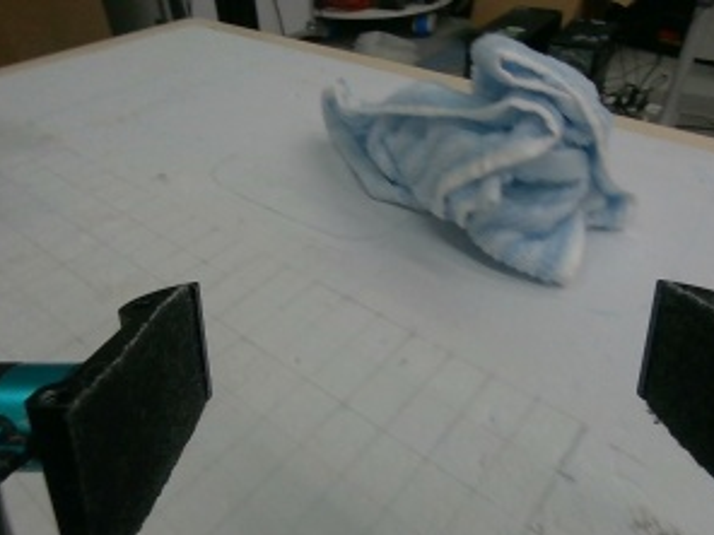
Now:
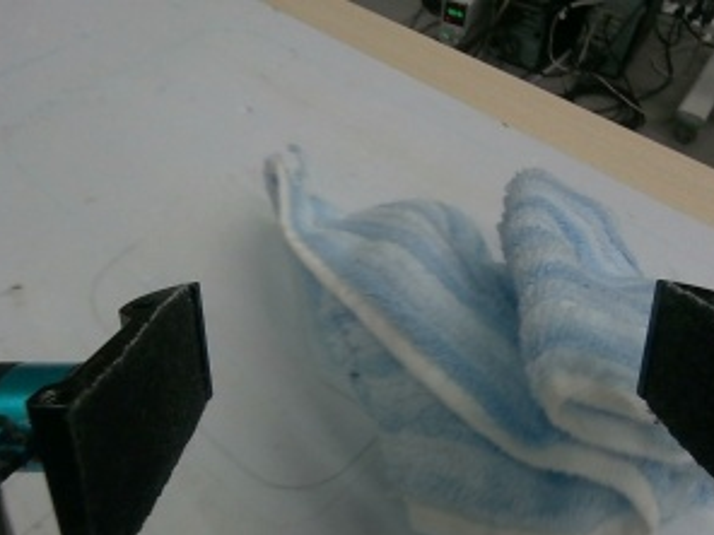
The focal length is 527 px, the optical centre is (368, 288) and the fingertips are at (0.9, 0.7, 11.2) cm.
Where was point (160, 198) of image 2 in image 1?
[247, 135]
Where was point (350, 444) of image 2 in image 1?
[394, 220]
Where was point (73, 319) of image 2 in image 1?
[202, 184]
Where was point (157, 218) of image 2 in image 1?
[248, 143]
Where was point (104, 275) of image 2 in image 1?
[219, 167]
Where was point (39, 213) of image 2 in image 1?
[167, 145]
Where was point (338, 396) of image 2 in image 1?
[383, 202]
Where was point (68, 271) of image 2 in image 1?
[194, 166]
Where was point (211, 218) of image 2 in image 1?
[283, 141]
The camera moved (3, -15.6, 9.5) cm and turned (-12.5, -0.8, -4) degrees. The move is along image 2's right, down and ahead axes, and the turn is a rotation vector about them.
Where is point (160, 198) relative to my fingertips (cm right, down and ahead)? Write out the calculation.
Same point in image 1: (247, 135)
Lens distortion: small
Without the rotation = (247, 135) rotated by (12.5, 0.8, 4) degrees = (260, -9)
Parallax in y = -9 - 198 = -207 px
Pixels from centre = -9 - 288 = -297 px
Depth = (focal length · move down - pixels from centre · move ahead) / parallax = (527 · (-15.6) - (-297) · 9.5) / (-207) = (-8221.2 - (-2821.5)) / (-207) = -5399.7 / (-207) = 26.1 cm
Right of the camera = (x - centre x) · depth / focal length = (160 - 368) · 26.1 / 527 = -10.3 cm
Down from the camera = (y - centre y) · depth / focal length = (198 - 288) · 26.1 / 527 = -4.5 cm
Offset = (right, down, depth) - fingertips = (-10.3, -4.5, 26.1) - (0.9, 0.7, 11.2) = (-11.2, -5.2, 14.9) cm
Between the fingers? no
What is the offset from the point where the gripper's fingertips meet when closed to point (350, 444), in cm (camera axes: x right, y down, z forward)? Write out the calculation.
Same point in image 1: (394, 220)
Lens distortion: small
Without the rotation = (394, 220) rotated by (12.5, 0.8, 4) degrees = (412, 100)
Parallax in y = 100 - 444 = -344 px
Pixels from centre = 100 - 288 = -188 px
Depth = (focal length · move down - pixels from centre · move ahead) / parallax = (527 · (-15.6) - (-188) · 9.5) / (-344) = (-8221.2 - (-1786)) / (-344) = -6435.2 / (-344) = 18.7 cm
Right of the camera = (x - centre x) · depth / focal length = (350 - 368) · 18.7 / 527 = -0.6 cm
Down from the camera = (y - centre y) · depth / focal length = (444 - 288) · 18.7 / 527 = 5.5 cm
Offset = (right, down, depth) - fingertips = (-0.6, 5.5, 18.7) - (0.9, 0.7, 11.2) = (-1.5, 4.8, 7.5) cm
Between the fingers? no
